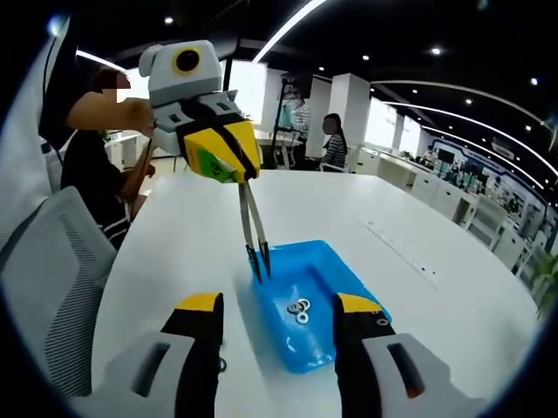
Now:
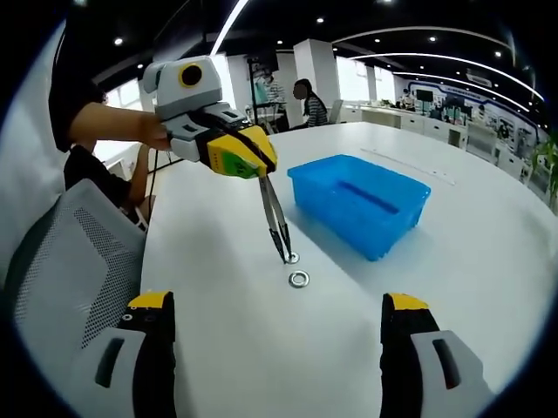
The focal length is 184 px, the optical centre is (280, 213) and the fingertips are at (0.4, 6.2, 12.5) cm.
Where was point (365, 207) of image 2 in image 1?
[322, 307]
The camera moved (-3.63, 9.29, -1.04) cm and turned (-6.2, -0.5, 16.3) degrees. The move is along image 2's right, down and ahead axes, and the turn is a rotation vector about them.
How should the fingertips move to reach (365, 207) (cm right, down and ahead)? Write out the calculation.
Match in image 1: (322, 307)
Lens distortion: too large to triangulate
Depth ≈ 24.3 cm
Right of the camera ≈ 12.2 cm
Down from the camera ≈ -0.8 cm
From the fingertips = (right, down, depth) - fingertips = (12.2, -0.8, 24.3) - (0.4, 6.2, 12.5) = (11.8, -7.0, 11.8) cm
Between the fingers? no
